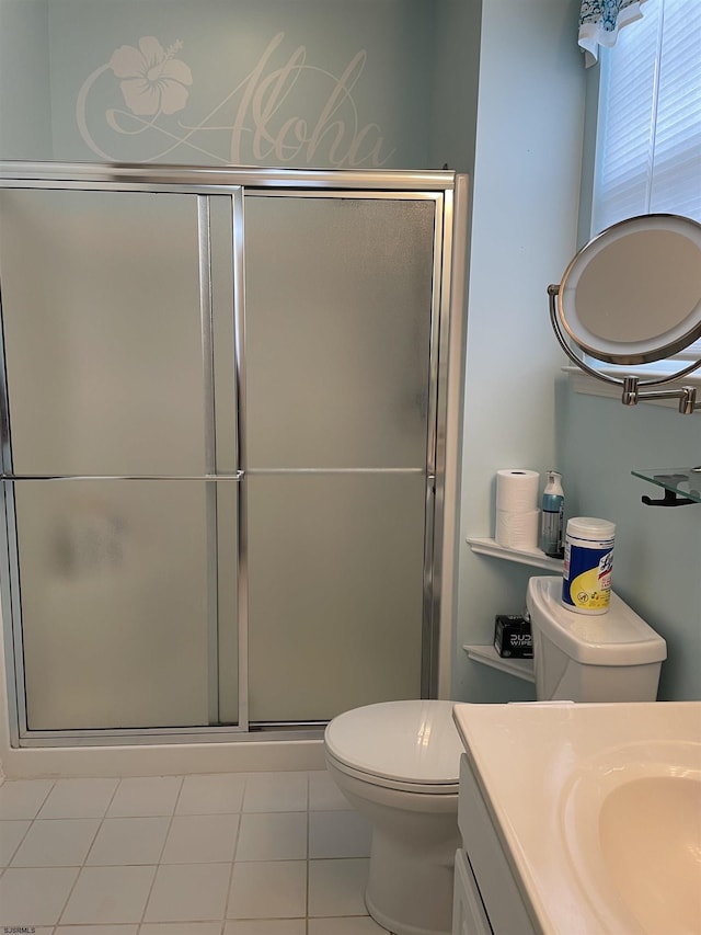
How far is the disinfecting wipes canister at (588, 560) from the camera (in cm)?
149.1
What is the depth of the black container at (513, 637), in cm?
208.4
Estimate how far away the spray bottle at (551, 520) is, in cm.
199.8
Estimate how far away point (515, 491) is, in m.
2.049
